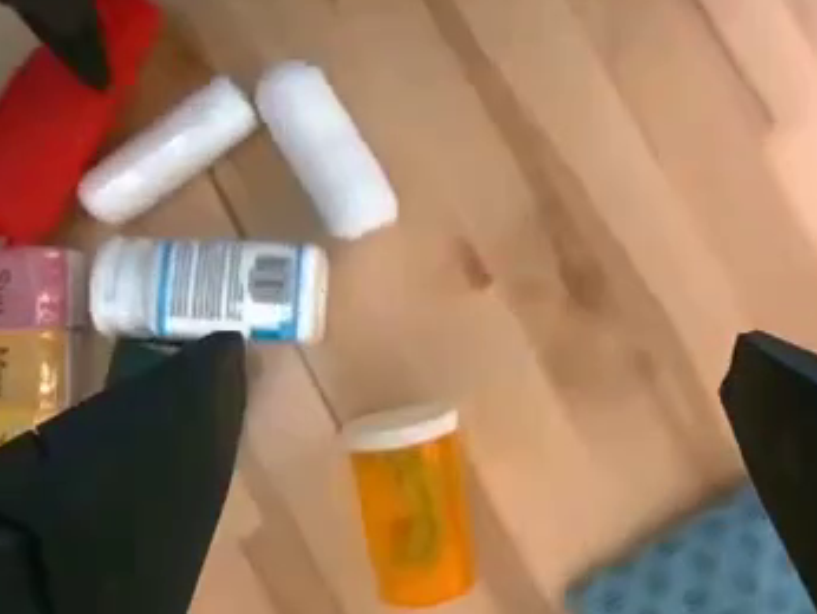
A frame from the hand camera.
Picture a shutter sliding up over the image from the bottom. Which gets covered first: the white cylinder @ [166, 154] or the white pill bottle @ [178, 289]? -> the white pill bottle
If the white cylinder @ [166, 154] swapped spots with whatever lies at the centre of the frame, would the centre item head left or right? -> left
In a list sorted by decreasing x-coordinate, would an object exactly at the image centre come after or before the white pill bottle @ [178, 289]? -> before
